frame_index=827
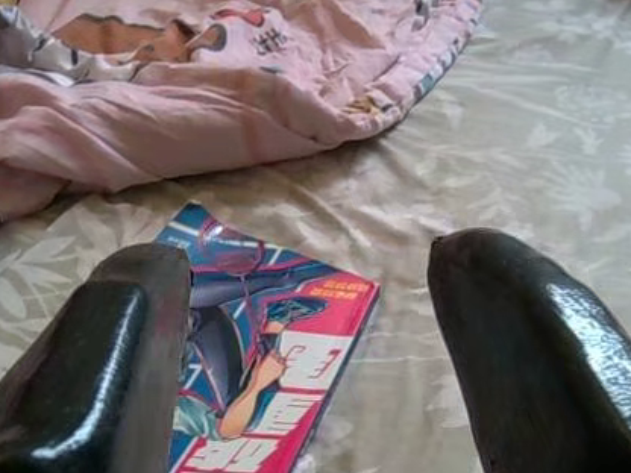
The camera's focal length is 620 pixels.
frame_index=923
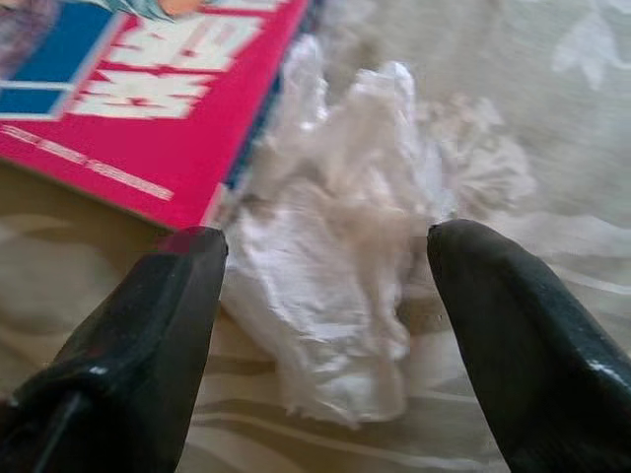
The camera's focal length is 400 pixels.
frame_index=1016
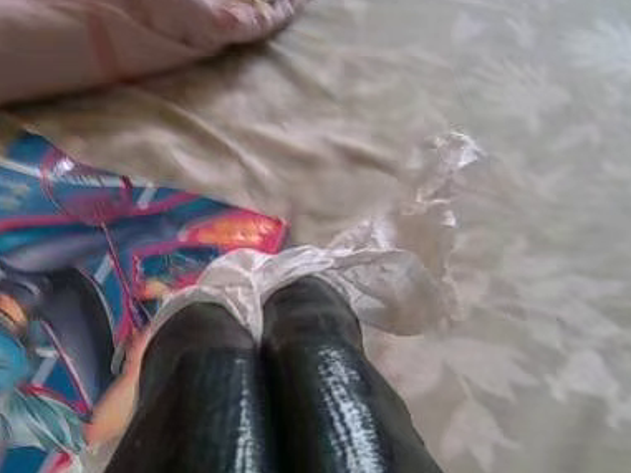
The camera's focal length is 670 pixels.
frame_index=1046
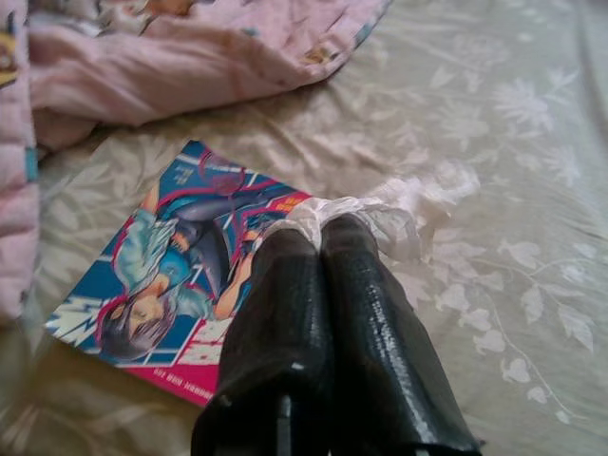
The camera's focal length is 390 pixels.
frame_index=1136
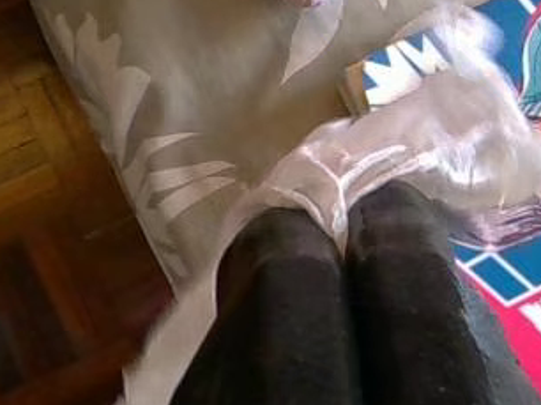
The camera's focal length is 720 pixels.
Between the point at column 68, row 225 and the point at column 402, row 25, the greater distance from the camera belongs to the point at column 68, row 225.
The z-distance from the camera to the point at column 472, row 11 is 24.1 centimeters.
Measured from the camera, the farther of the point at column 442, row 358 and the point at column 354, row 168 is the point at column 354, row 168.
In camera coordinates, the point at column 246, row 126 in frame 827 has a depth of 49.5 centimeters.
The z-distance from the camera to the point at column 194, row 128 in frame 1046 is 43.1 centimeters.
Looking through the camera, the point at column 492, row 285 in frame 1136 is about 24.6 centimeters away.
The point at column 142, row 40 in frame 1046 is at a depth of 41.9 centimeters.
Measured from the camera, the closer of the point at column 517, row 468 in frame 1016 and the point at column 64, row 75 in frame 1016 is the point at column 517, row 468 in frame 1016.
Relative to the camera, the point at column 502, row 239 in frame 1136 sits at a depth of 24.6 centimeters.
